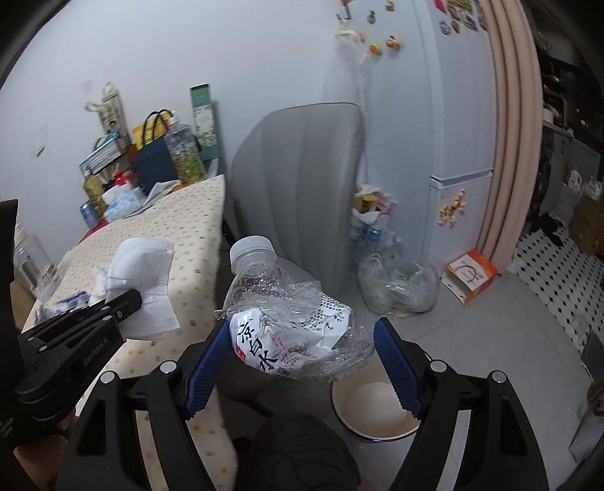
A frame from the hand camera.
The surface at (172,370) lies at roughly 7 cm from the camera.
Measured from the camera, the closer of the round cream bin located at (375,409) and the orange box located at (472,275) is the round cream bin.
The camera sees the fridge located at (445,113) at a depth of 55 cm.
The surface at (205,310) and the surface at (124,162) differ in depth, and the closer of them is the surface at (205,310).
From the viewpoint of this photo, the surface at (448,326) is 88 cm away.
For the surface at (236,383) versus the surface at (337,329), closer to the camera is the surface at (337,329).
